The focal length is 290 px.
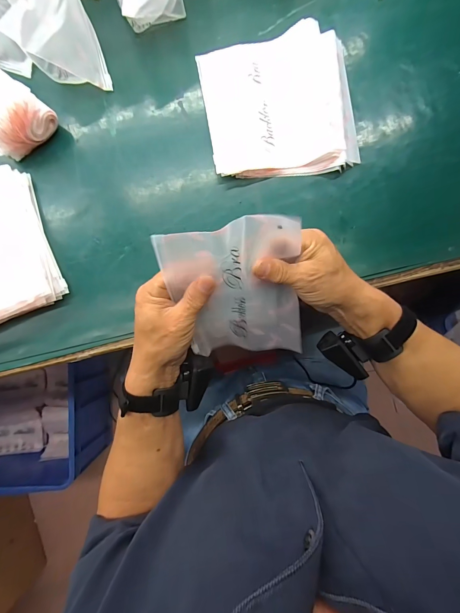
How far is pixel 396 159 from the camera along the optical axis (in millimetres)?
405

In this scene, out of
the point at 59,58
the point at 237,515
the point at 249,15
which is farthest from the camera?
the point at 249,15

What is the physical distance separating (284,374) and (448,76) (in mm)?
517

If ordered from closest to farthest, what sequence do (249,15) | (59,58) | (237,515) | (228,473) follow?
(237,515) → (228,473) → (59,58) → (249,15)

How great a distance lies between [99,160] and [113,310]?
21.6cm

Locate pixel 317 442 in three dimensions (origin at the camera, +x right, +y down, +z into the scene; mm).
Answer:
(86, 134, 287)

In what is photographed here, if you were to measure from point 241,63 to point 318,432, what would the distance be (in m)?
0.498

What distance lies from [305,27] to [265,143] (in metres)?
0.167

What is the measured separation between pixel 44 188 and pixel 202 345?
1.043ft

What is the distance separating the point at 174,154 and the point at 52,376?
1020 millimetres

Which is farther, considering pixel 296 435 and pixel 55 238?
pixel 55 238

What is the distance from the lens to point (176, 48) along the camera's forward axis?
1.509 ft

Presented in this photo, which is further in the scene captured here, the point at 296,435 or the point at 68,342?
the point at 68,342

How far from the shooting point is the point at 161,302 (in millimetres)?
300

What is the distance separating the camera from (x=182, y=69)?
482 millimetres

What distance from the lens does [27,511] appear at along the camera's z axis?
1.051m

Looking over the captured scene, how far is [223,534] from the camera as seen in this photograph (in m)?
0.222

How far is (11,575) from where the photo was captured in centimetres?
89.5

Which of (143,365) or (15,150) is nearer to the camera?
(143,365)

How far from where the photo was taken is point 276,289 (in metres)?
0.339

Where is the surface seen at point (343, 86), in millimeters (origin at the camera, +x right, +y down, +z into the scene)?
(159, -307, 407)

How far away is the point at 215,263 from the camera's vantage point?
289mm

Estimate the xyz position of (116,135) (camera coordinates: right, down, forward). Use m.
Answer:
(-0.163, -0.244, 0.417)
